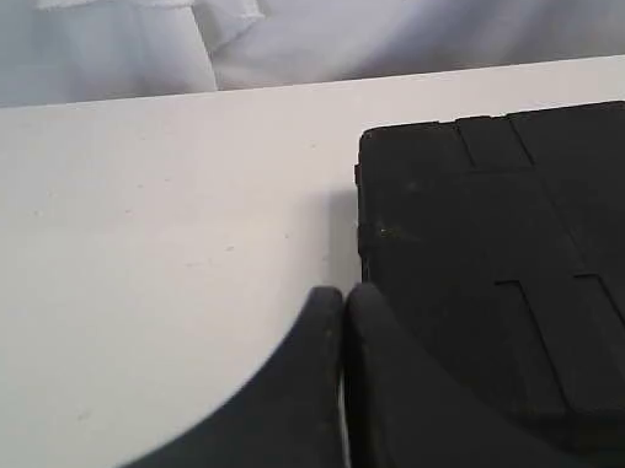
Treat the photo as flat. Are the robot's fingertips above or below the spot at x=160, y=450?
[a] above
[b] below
[a] above
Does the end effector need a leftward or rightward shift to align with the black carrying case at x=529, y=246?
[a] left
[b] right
[b] right
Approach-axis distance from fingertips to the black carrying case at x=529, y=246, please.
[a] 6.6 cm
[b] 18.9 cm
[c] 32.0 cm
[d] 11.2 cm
[b] 18.9 cm
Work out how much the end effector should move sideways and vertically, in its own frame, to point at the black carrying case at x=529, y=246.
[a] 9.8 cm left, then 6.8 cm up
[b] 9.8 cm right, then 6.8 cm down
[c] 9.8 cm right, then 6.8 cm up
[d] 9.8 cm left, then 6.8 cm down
[b] 9.8 cm right, then 6.8 cm down
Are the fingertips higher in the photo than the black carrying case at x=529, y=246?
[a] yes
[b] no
[b] no
